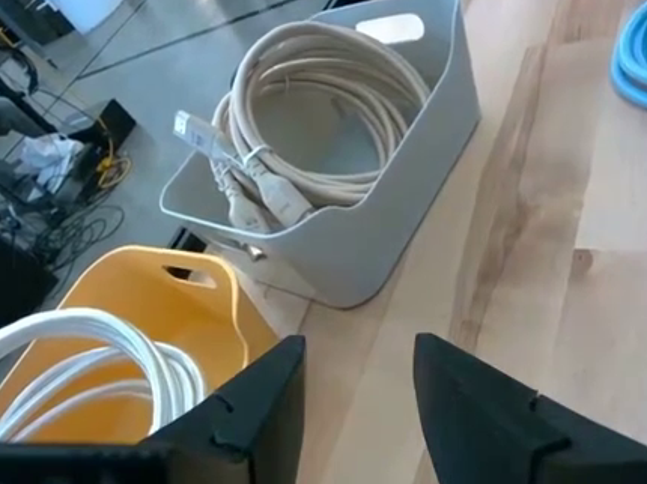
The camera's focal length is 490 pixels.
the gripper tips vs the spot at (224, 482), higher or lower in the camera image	higher
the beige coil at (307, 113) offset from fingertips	left by 1 cm, up by 4 cm, forward by 28 cm
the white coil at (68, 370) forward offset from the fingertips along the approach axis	15 cm
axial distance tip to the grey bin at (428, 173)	21 cm
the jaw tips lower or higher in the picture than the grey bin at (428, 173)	lower
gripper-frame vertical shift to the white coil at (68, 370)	down by 10 cm
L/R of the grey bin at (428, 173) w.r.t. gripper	right
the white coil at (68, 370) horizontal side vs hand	left
